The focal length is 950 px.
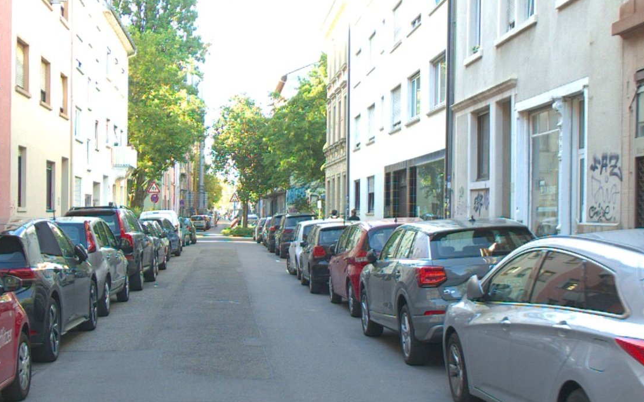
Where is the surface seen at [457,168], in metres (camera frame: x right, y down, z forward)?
(3.38, -0.77, 24.15)

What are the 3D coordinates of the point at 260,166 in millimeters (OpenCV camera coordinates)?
(-4823, -2534, 73592)

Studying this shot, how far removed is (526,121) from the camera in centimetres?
1909

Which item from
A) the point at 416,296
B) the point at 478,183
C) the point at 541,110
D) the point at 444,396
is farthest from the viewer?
the point at 478,183

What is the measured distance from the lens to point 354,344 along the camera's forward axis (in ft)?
38.8

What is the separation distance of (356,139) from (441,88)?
54.9 ft

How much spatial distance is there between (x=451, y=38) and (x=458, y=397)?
17.3m

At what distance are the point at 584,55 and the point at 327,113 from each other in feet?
141

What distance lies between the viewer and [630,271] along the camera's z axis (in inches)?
217

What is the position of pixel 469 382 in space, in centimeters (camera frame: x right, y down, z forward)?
(125, 148, 817)

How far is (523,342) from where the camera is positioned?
6.72 meters

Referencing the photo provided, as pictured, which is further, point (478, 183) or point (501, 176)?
point (478, 183)

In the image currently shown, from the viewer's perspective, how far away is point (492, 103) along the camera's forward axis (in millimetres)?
21018

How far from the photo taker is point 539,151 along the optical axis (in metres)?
19.2

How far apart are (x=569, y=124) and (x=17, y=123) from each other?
17.0m

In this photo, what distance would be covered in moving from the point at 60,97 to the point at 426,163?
1421 centimetres

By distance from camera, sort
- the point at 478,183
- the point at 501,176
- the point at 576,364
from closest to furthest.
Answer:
the point at 576,364 → the point at 501,176 → the point at 478,183

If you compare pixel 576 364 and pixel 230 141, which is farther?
pixel 230 141

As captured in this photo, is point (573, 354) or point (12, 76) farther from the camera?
point (12, 76)

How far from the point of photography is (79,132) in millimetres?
39212

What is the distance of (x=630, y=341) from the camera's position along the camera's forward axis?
527 cm

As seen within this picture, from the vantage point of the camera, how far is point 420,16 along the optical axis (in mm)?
29565

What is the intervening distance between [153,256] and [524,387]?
55.0 feet
